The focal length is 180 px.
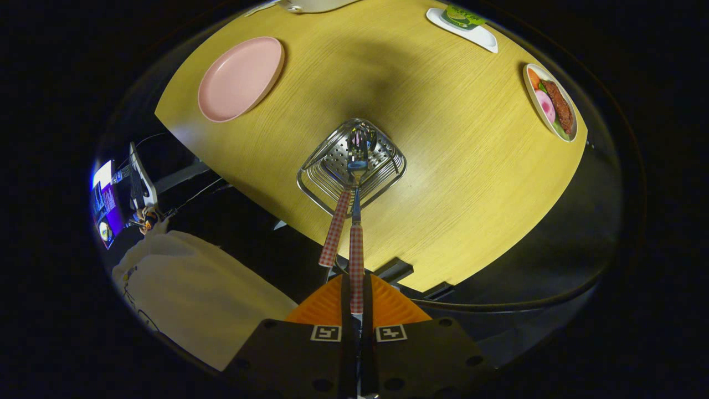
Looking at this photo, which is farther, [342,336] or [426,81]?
[426,81]

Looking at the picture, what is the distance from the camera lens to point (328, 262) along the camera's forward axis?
148 mm

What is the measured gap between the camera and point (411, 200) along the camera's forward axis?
283mm

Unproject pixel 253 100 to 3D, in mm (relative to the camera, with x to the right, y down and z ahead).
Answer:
(-168, -195, 202)

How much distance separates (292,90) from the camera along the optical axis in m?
0.203

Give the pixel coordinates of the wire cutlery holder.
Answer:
[351, 166]

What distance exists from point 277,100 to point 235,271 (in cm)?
30.6

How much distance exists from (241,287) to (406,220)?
29.0 cm

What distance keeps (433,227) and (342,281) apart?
0.775 ft

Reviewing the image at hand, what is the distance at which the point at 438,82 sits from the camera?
17.8 centimetres

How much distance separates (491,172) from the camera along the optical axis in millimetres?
237

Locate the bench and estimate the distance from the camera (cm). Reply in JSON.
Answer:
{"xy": [453, 183], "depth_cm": 25.8}

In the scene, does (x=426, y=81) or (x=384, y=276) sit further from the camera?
(x=384, y=276)

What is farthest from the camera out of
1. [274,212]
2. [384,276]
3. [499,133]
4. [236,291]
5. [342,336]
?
[384,276]

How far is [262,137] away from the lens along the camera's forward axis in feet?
0.815

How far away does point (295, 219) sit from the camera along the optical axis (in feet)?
1.080

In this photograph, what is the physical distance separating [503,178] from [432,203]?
0.144 metres

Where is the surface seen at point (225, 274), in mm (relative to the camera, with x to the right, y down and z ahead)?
(-191, 110, 189)

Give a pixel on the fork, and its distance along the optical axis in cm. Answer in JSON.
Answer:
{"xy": [356, 255], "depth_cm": 14.6}

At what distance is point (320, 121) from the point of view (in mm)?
230
